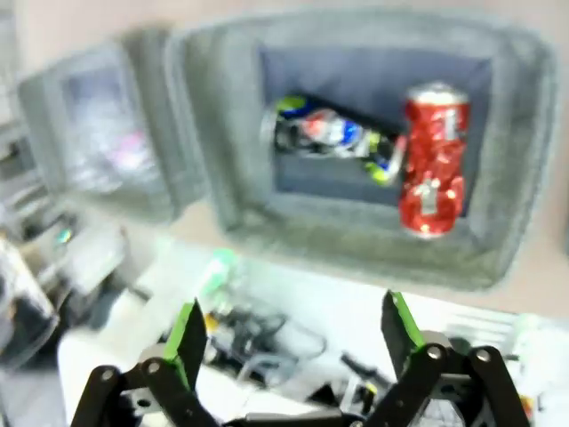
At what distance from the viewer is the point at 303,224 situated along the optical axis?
14.12 inches

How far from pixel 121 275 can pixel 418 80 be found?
3.042 metres

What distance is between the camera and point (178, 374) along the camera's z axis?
0.294 ft

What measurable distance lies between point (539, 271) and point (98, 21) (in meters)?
0.621

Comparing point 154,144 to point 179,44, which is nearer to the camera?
point 179,44

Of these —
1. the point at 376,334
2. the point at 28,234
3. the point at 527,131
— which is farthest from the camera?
the point at 28,234

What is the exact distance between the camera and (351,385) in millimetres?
776

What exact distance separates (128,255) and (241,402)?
1.993 m

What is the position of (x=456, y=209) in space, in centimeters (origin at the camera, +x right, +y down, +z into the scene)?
(14.9, -1.0, 25.1)

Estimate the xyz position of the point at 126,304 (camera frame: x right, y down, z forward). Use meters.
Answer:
(-0.293, 0.159, 0.554)

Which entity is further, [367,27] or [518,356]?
[518,356]

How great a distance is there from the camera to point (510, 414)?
63 mm

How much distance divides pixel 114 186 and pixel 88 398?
39.2cm

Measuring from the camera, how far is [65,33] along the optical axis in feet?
1.144

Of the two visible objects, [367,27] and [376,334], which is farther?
[376,334]

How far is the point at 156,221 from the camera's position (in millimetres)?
362

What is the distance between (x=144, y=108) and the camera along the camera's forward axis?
272mm

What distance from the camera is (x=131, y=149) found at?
1.155ft

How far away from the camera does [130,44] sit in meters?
0.244

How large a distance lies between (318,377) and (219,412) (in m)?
0.382

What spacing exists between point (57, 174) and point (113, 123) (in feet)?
0.593

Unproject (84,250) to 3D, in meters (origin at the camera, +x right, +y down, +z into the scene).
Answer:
(-1.438, 0.217, 2.072)

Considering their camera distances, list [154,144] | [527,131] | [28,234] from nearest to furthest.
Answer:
[527,131]
[154,144]
[28,234]
